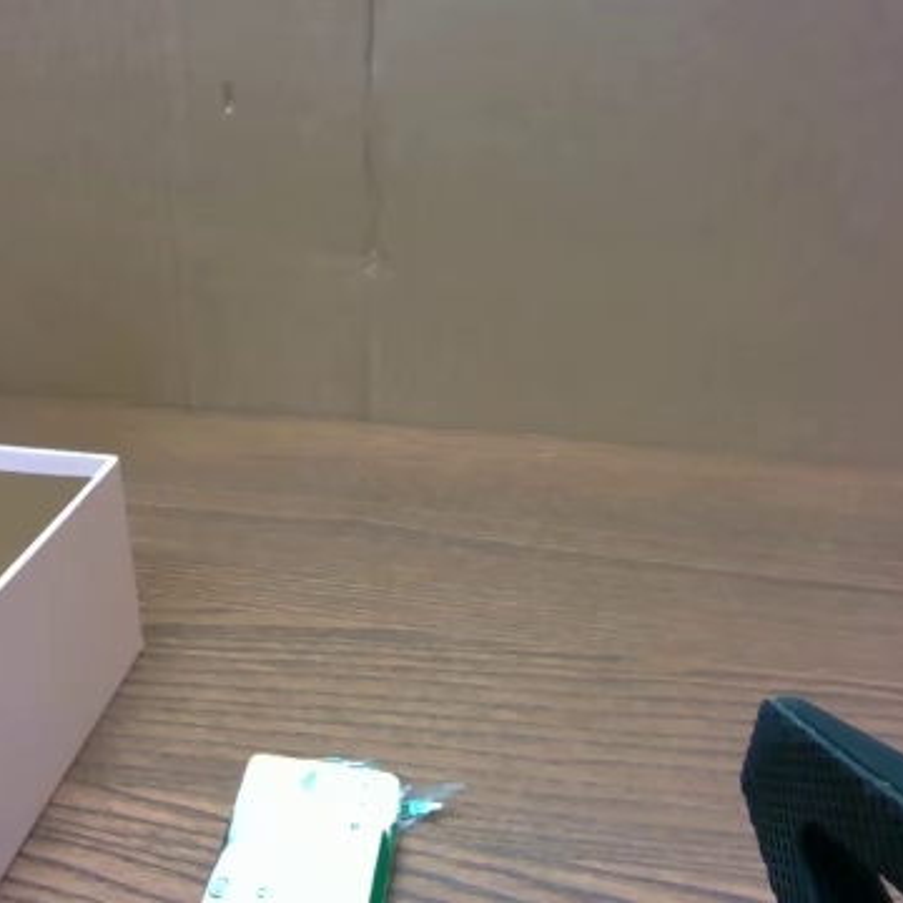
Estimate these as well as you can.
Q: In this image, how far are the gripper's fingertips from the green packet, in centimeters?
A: 20.7
